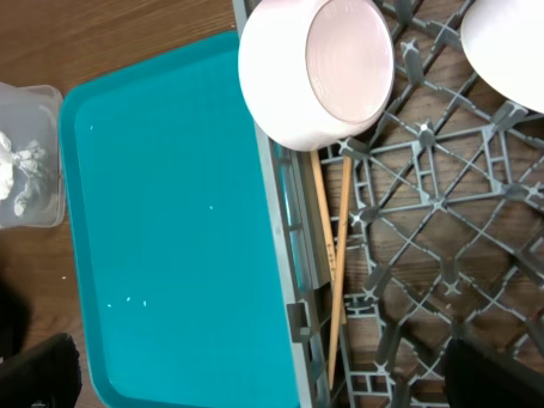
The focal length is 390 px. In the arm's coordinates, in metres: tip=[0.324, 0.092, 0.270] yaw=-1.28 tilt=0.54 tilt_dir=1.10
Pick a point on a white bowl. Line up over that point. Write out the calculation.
White bowl: at (319, 66)
Where the gripper would land: (385, 234)
Error right in the image ≈ -0.030 m
Error up in the image ≈ 0.116 m
Image right, in the arm's axes = (cos(yaw), sin(yaw)) = (cos(-1.28), sin(-1.28)) = (0.287, -0.958)
Image up, in the arm's axes = (-sin(yaw), cos(yaw)) = (0.958, 0.287)
Move = error right × image right + error up × image up = -0.030 × (0.287, -0.958) + 0.116 × (0.958, 0.287) = (0.103, 0.062) m
Goal = tip + move = (0.324, 0.092) + (0.103, 0.062) = (0.427, 0.154) m
Distance to move = √(0.103² + 0.062²) = 0.120 m
Lined up before the move (within 0.02 m)? 0.120 ≥ 0.02, so no
